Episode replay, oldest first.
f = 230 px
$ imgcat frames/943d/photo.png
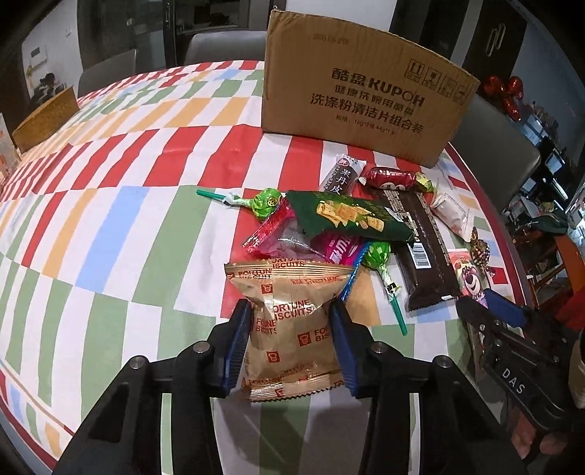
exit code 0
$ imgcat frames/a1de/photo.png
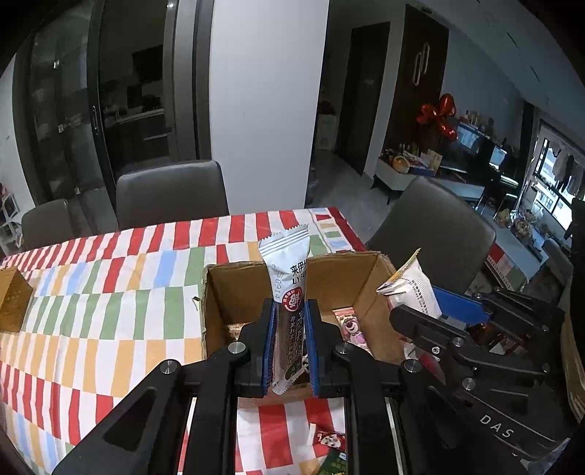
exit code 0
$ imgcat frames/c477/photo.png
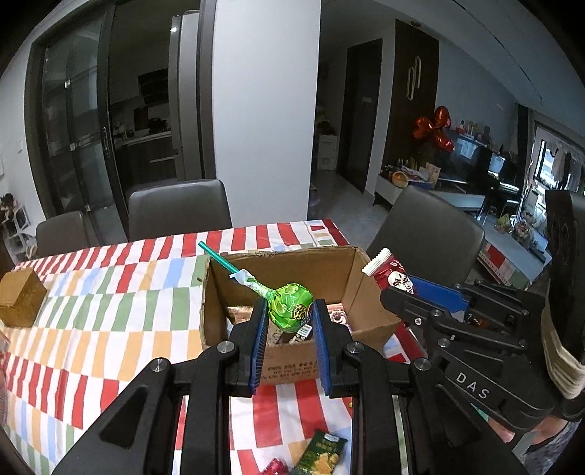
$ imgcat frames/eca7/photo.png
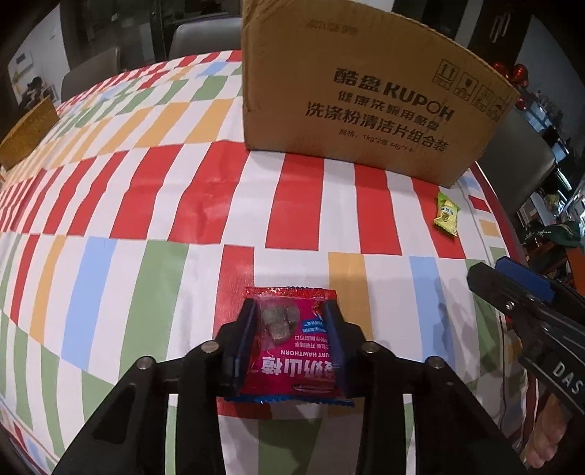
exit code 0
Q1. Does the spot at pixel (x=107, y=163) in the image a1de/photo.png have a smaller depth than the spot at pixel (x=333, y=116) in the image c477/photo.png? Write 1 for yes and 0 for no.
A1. 1

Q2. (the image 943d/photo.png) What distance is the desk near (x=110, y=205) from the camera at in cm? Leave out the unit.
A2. 16.6

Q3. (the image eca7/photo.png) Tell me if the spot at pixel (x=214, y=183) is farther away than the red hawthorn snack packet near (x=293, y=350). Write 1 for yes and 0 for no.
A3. 1

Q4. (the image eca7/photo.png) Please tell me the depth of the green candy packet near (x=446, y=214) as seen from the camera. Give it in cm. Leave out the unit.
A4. 17.1

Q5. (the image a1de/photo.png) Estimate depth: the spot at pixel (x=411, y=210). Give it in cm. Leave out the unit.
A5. 68.3

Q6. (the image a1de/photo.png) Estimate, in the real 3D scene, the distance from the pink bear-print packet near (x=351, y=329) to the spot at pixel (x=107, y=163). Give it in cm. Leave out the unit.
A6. 161.2

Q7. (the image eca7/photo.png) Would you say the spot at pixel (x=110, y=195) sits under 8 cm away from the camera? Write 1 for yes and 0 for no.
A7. 0

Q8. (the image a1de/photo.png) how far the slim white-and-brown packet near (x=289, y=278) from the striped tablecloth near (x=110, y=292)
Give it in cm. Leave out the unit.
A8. 46.6

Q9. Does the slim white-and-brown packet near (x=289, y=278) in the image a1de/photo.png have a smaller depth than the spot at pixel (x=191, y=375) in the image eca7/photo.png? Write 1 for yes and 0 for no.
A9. 0

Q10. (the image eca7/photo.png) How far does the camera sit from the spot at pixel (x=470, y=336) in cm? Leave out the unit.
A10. 13.2

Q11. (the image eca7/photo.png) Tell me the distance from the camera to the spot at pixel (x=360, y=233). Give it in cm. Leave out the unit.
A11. 16.6

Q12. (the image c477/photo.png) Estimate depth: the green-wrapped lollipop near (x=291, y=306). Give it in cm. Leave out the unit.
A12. 11.2

